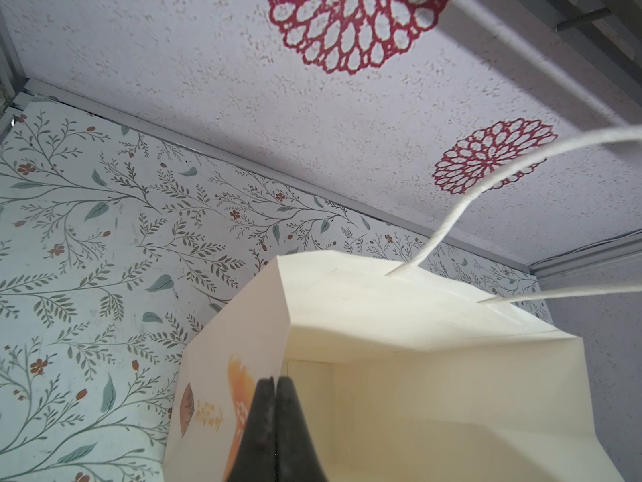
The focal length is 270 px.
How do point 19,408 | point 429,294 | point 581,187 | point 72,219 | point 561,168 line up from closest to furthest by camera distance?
point 429,294 < point 19,408 < point 72,219 < point 561,168 < point 581,187

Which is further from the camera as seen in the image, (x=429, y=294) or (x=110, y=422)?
(x=110, y=422)

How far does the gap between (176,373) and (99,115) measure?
1.170 ft

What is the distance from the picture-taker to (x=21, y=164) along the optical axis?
265mm

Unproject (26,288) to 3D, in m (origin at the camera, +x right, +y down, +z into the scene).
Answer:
(-0.306, 0.046, 0.232)

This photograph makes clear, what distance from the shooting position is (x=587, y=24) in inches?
9.67

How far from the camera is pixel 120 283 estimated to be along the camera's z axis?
0.925 ft

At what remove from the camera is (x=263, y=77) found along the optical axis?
1.190 feet

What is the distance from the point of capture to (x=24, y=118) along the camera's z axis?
0.28 m

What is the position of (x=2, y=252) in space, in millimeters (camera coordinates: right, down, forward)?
(-335, 11, 230)

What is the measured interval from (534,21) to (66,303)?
0.59 meters

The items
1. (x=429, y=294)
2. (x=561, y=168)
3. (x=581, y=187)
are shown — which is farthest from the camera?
(x=581, y=187)

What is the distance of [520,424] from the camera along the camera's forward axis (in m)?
0.19

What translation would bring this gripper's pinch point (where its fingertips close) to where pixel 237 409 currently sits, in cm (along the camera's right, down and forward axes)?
(-1.9, 1.7, 1.8)

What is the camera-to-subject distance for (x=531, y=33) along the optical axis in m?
0.35

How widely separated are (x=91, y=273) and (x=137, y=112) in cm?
25.5

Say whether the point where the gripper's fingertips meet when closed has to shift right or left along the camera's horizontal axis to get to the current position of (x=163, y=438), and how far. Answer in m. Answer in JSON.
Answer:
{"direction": "left", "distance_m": 0.145}

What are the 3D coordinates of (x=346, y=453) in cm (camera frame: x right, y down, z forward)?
(2.7, 22.5, 31.6)

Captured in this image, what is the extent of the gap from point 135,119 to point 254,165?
195mm

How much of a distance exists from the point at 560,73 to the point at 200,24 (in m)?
0.46

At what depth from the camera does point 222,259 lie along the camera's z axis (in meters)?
0.36

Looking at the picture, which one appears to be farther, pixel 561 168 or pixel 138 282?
pixel 561 168

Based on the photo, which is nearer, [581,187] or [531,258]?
[581,187]

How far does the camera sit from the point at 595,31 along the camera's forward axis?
0.25 m

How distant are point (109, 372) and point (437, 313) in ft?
1.01

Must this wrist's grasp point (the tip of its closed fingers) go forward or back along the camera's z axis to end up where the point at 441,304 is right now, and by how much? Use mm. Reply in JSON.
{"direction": "forward", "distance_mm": 75}

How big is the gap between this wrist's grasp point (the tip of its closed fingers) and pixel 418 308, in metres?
0.11
